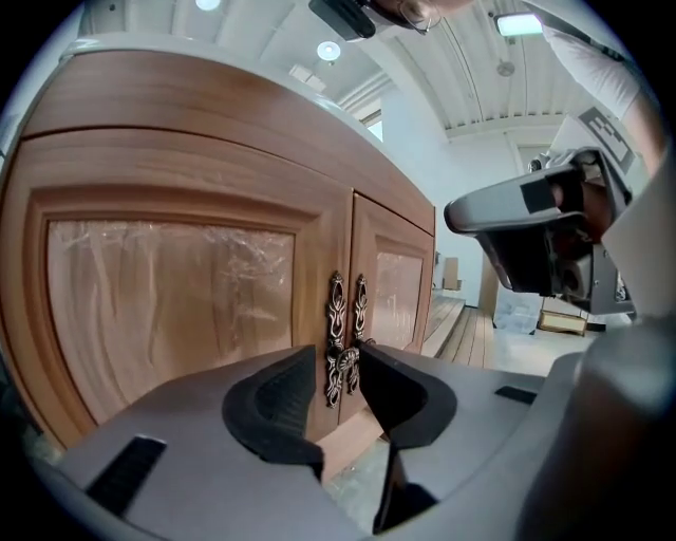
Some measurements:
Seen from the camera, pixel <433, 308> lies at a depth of 61 in.
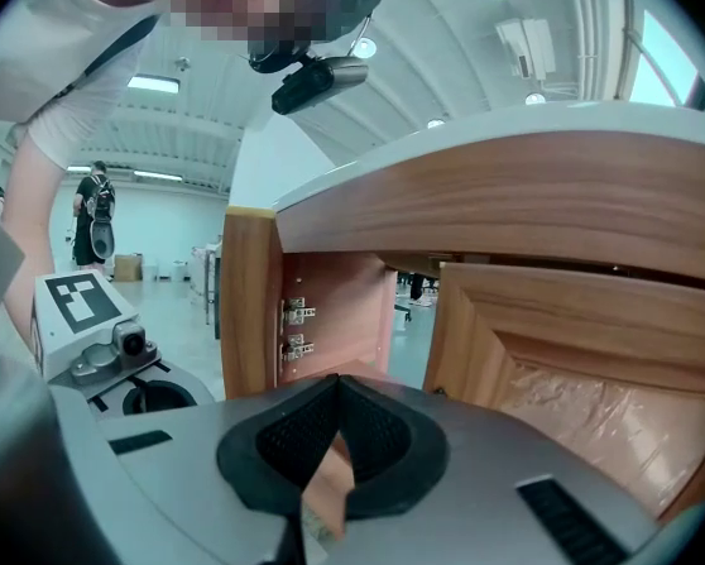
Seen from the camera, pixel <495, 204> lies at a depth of 4 in.
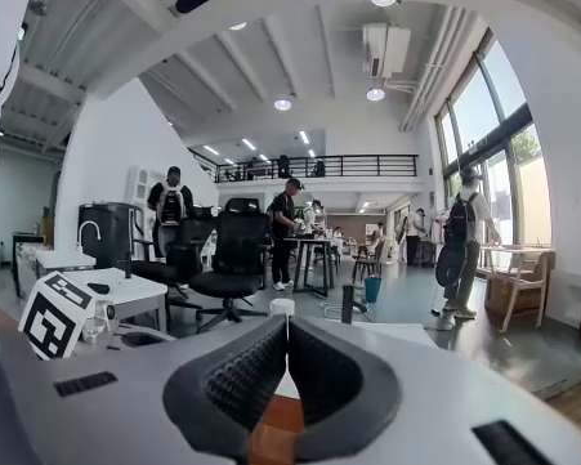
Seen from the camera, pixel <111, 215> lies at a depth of 69 in.
